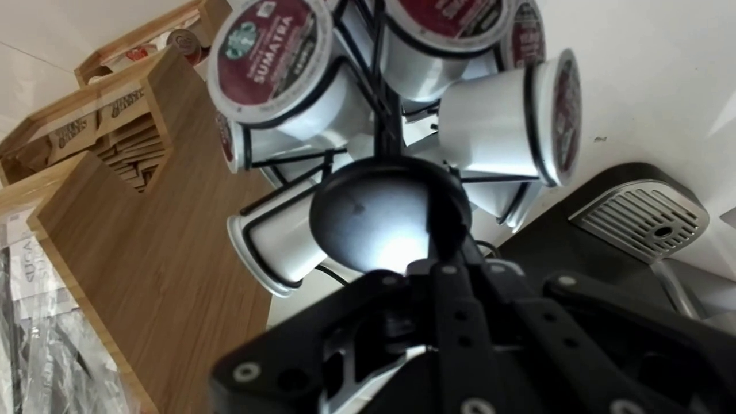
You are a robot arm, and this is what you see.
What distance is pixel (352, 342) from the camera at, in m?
0.107
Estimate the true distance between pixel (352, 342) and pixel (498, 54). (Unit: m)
0.130
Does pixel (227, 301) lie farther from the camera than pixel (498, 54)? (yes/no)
Yes
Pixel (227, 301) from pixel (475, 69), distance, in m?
0.232
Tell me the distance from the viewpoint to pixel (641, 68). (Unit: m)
0.480
